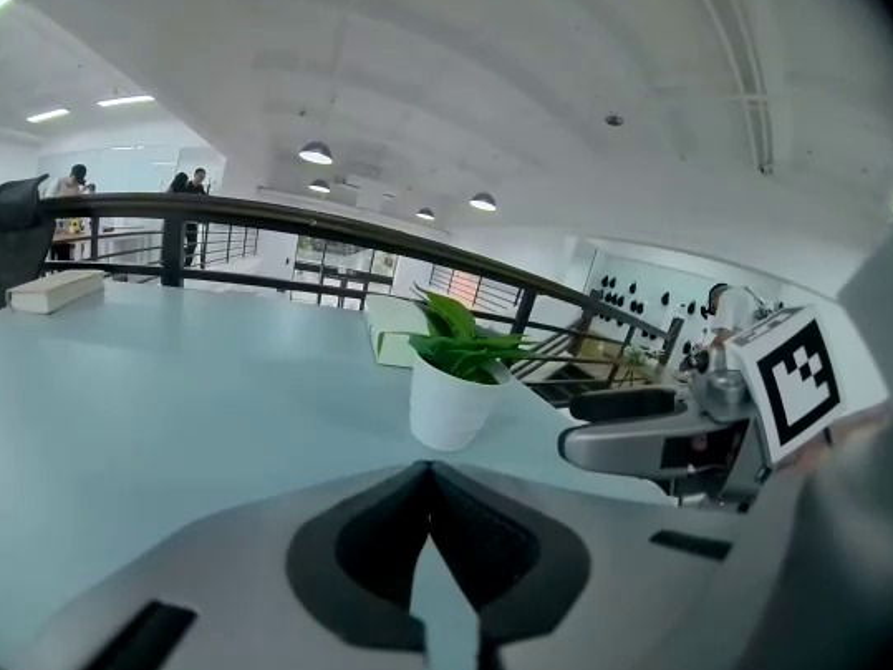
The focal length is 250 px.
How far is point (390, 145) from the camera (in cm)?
454.6
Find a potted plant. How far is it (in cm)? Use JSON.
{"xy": [443, 405], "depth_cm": 22.9}
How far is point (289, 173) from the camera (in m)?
5.326
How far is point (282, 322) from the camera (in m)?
0.502
